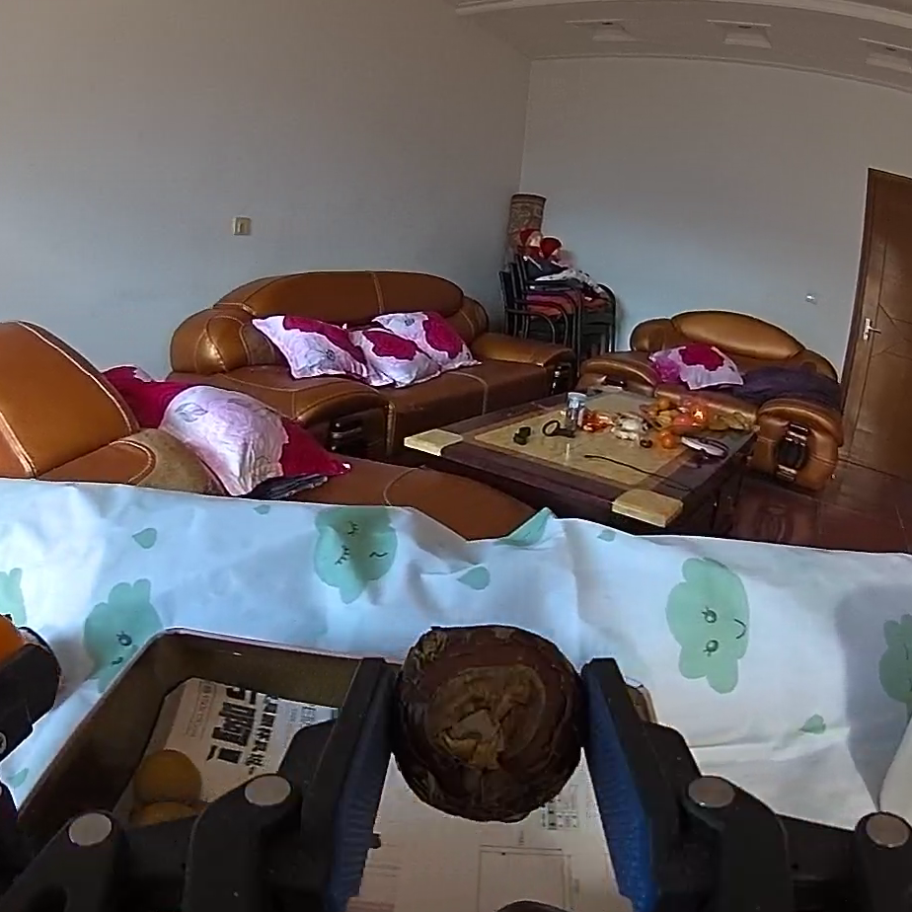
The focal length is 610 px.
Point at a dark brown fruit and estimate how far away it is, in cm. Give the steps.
Location: (492, 721)
Edge pixels: (397, 718), (580, 730)
Apparent size = sqrt((580 - 397)^2 + (730 - 718)^2) = 183 px
Physical size ≈ 3.3 cm
Depth = focal length * physical size / apparent size = 610 * 3.3 / 183 = 11.0 cm
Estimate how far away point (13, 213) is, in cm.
154.1
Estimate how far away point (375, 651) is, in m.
0.26
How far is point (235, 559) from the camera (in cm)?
27.2
